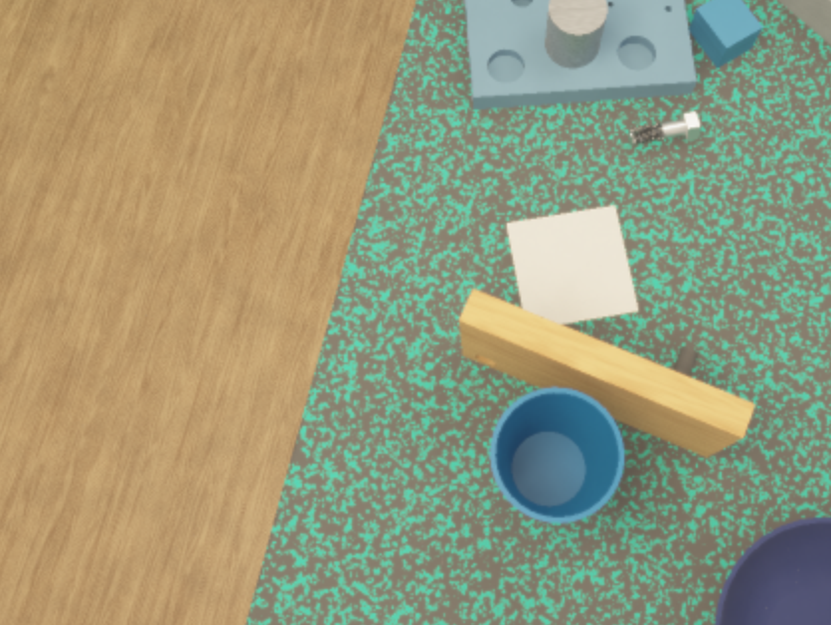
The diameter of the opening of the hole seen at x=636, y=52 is 1.1 inches.
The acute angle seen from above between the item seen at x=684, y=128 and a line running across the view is 11 deg.
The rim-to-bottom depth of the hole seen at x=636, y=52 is 0.4 inches.
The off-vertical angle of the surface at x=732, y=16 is 90 deg.
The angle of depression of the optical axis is 75 deg.
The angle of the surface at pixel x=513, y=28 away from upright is 90 deg.
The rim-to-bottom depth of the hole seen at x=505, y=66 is 0.4 inches.
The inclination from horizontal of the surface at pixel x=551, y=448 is 0 deg.
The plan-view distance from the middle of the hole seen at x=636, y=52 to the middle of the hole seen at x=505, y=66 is 3.7 inches.
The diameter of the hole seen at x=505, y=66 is 1.0 inches.
